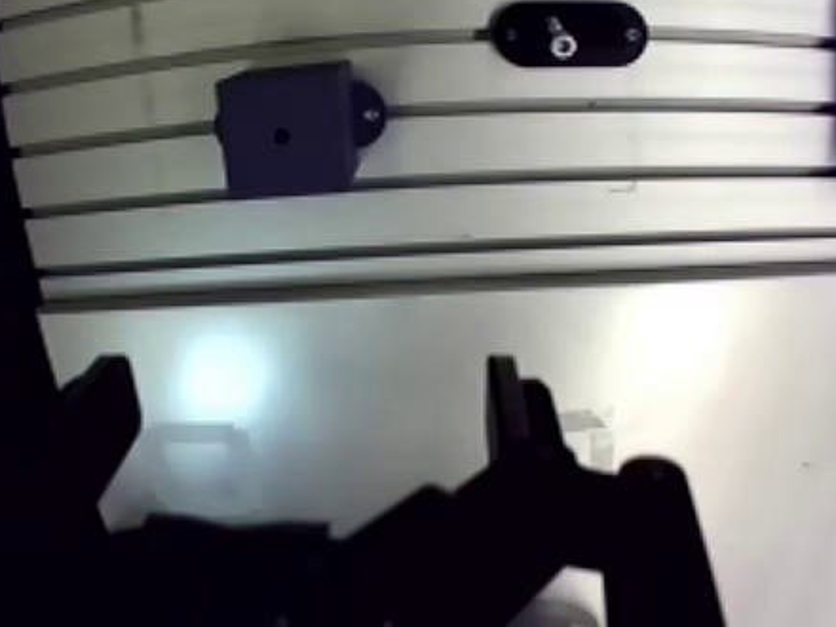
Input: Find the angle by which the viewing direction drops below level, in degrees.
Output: about 67 deg
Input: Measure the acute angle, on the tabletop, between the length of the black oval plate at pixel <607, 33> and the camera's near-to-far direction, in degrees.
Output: about 84 deg
